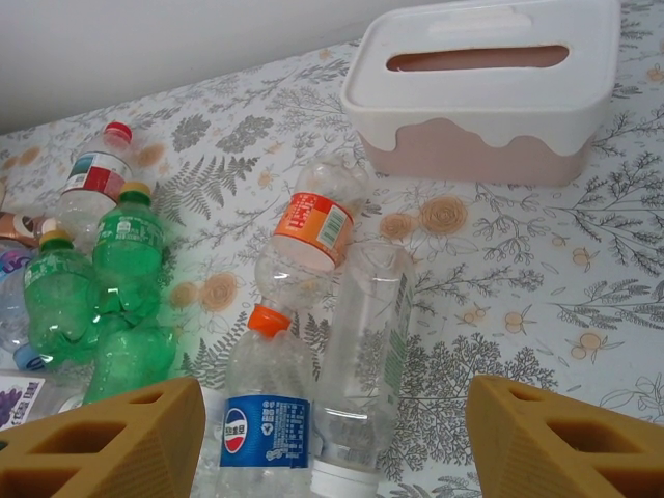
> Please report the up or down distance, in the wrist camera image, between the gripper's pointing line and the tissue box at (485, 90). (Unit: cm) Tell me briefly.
Moving 4.5 centimeters up aligns it.
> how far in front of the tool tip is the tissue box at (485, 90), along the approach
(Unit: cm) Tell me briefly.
23.6 centimeters along the approach axis.
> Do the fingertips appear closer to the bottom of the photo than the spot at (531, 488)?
No.
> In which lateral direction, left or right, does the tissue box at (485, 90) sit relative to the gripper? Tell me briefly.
Right.
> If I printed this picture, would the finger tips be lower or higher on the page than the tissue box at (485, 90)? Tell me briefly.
In the picture, the finger tips appear lower than the tissue box at (485, 90).
